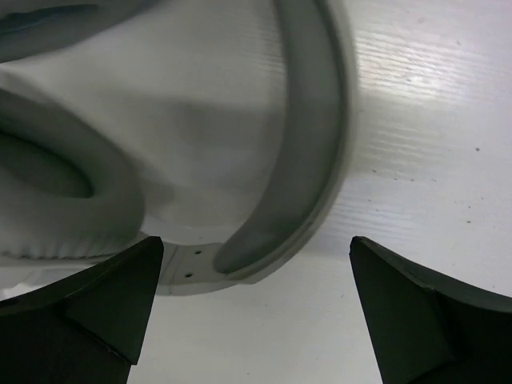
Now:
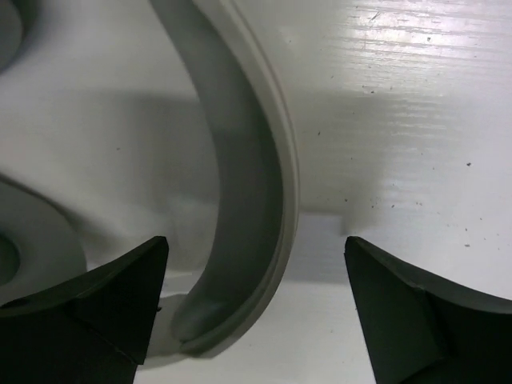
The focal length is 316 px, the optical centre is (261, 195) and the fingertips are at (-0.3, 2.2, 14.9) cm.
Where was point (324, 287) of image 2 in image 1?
[333, 260]
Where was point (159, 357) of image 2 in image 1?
[206, 283]
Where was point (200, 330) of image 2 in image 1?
[245, 263]
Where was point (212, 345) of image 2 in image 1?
[256, 270]
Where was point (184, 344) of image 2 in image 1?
[228, 274]
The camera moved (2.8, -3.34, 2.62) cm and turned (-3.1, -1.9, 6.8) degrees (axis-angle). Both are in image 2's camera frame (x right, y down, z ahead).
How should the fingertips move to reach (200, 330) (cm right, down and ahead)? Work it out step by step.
Same point in image 1: (245, 263)
Lens distortion: small
Without the rotation = (245, 263) rotated by (3.1, 1.9, -6.8) degrees = (263, 246)
Parallax in y = 246 - 330 = -84 px
Pixels from centre = 246 - 195 = 51 px
Depth = (focal length * move down - pixels from centre * move ahead) / parallax = (316 * (-3.34) - 51 * 2.62) / (-84) = (-1055.44 - 133.62) / (-84) = -1189.06 / (-84) = 14.2 cm
Right of the camera = (x - centre x) * depth / focal length = (200 - 261) * 14.2 / 316 = -2.7 cm
Down from the camera = (y - centre y) * depth / focal length = (330 - 195) * 14.2 / 316 = 6.1 cm
Offset = (right, down, depth) - fingertips = (-2.7, 6.1, 14.2) - (-0.3, 2.2, 14.9) = (-2.4, 3.9, -0.7) cm
Between the fingers? no
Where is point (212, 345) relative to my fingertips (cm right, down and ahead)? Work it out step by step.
Same point in image 1: (256, 270)
Lens distortion: small
Without the rotation = (256, 270) rotated by (3.1, 1.9, -6.8) degrees = (274, 252)
Parallax in y = 252 - 345 = -93 px
Pixels from centre = 252 - 195 = 57 px
Depth = (focal length * move down - pixels from centre * move ahead) / parallax = (316 * (-3.34) - 57 * 2.62) / (-93) = (-1055.44 - 149.34) / (-93) = -1204.78 / (-93) = 13.0 cm
Right of the camera = (x - centre x) * depth / focal length = (212 - 261) * 13.0 / 316 = -2.0 cm
Down from the camera = (y - centre y) * depth / focal length = (345 - 195) * 13.0 / 316 = 6.2 cm
Offset = (right, down, depth) - fingertips = (-2.0, 6.2, 13.0) - (-0.3, 2.2, 14.9) = (-1.7, 4.0, -1.9) cm
Between the fingers? maybe
